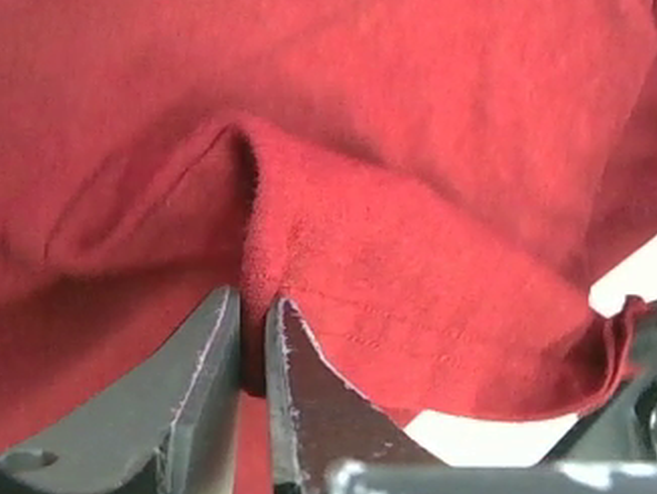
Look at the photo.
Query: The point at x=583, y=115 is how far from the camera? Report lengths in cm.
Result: It's roughly 26.2 cm from the lens.
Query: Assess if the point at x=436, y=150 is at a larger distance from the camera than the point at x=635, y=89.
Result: no
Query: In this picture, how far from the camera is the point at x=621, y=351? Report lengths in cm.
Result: Somewhere near 24.0 cm.
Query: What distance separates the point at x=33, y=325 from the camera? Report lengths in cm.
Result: It's about 16.2 cm away.
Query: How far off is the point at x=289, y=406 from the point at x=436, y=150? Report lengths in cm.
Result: About 14.4 cm.
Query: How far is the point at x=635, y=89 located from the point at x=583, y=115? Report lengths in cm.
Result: Looks like 2.4 cm.
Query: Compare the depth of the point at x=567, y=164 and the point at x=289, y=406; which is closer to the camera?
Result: The nearer one is the point at x=289, y=406.
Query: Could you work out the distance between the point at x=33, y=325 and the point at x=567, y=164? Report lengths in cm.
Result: ~17.9 cm
